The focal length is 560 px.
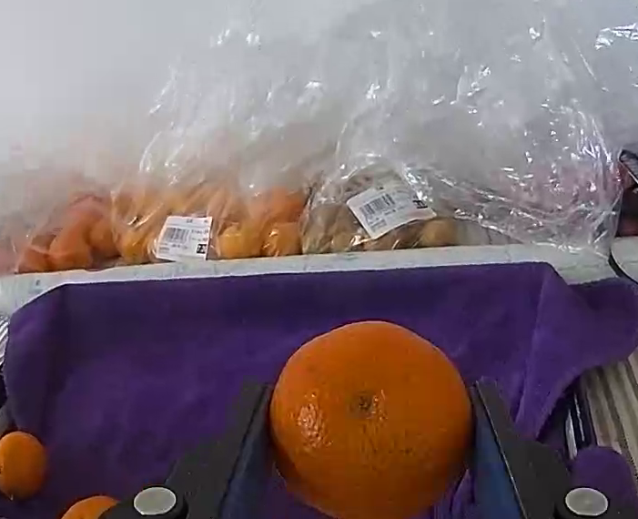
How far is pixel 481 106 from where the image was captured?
36.1 cm

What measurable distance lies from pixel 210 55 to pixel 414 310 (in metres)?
0.27

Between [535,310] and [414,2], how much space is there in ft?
0.79

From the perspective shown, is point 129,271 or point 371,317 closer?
point 371,317

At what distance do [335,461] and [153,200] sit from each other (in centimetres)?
40.4

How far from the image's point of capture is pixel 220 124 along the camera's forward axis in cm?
44.7

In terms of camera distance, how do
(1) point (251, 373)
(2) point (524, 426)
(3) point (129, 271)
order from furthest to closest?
(3) point (129, 271) > (1) point (251, 373) > (2) point (524, 426)

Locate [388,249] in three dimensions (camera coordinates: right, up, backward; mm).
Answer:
(45, 7, -363)

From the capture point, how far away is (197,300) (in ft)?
1.14

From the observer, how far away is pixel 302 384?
107 millimetres

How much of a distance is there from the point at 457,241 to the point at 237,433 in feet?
0.94

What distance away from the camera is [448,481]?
10.1 cm

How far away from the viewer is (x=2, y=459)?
0.816ft

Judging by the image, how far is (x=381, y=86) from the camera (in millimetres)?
398

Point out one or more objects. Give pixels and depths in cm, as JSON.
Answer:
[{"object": "purple towel", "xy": [177, 351], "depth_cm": 34.0}]

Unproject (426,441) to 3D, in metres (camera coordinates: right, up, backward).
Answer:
(0.019, -0.034, -0.098)

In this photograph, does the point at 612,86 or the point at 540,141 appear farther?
the point at 540,141

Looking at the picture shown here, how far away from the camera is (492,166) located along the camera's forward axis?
1.117 ft
